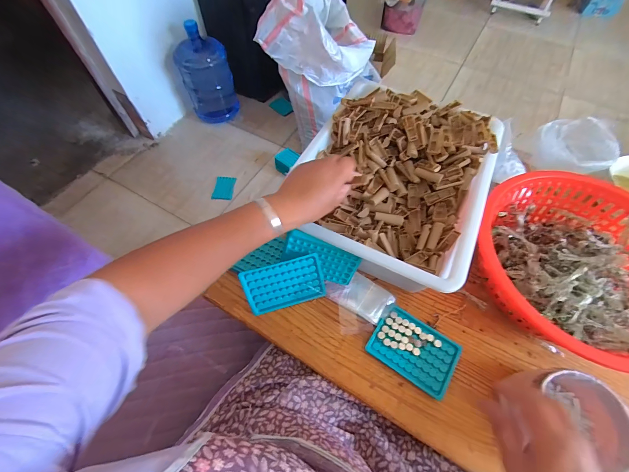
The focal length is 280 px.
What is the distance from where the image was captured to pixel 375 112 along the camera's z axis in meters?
0.562

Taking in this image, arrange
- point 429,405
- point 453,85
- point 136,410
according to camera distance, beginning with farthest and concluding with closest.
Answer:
point 453,85 → point 136,410 → point 429,405

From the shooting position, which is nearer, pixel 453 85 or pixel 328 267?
pixel 328 267

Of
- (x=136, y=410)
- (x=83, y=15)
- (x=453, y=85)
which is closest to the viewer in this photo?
(x=136, y=410)

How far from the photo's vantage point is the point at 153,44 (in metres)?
1.214

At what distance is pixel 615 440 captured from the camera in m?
0.371

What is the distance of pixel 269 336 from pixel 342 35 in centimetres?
125.4

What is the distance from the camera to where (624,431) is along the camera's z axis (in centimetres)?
35.9

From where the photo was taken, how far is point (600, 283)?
0.438 metres

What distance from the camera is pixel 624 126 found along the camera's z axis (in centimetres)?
146.8

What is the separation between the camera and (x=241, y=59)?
1486 mm

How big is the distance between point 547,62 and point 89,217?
2.613m

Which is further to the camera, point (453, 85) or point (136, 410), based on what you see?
point (453, 85)

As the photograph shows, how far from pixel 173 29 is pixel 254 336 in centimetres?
140.3

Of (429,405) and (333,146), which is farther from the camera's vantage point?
(333,146)

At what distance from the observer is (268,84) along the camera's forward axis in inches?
65.08

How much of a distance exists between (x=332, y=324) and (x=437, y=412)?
0.201 m

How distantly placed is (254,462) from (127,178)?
1.370 metres

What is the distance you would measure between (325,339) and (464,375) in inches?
8.99

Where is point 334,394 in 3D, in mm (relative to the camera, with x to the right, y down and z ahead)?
(33, 257, 457)

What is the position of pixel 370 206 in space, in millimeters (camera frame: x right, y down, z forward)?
(104, -55, 521)

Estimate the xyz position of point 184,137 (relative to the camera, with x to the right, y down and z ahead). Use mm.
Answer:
(-659, -499, 1426)

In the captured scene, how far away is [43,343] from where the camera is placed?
208mm
